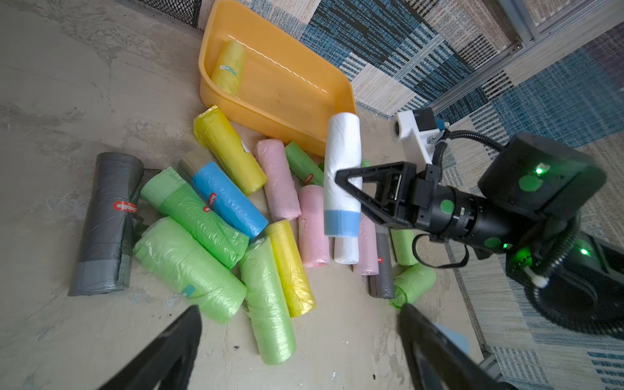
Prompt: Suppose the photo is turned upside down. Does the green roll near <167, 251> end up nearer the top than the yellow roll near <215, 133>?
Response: yes

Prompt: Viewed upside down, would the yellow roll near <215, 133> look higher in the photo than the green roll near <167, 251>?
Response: no

